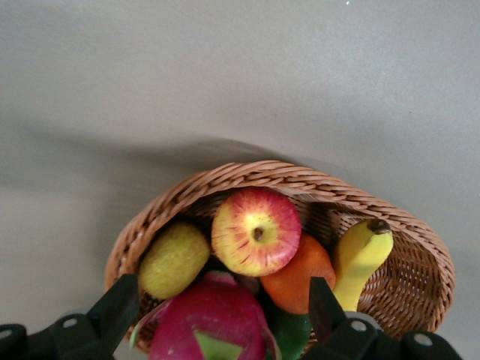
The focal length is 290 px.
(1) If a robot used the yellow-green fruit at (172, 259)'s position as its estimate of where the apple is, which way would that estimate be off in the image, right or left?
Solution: left
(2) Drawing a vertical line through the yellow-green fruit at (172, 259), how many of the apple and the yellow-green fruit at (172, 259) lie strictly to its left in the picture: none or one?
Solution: none
